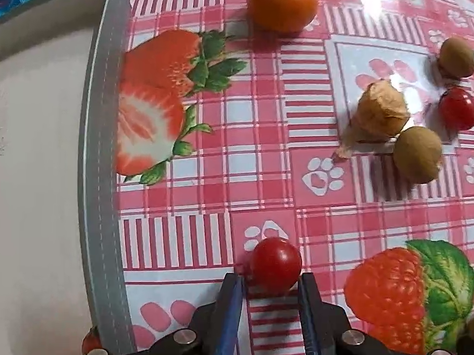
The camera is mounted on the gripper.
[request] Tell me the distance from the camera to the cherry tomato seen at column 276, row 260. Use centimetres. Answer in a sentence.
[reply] The distance between the lens and the cherry tomato seen at column 276, row 260 is 11.7 centimeters.
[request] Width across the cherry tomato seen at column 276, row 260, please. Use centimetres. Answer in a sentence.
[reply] Measured across, the cherry tomato seen at column 276, row 260 comes to 2.1 centimeters.
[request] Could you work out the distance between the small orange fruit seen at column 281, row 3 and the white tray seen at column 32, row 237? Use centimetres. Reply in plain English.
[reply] Straight-line distance, the small orange fruit seen at column 281, row 3 to the white tray seen at column 32, row 237: 18.1 centimeters.
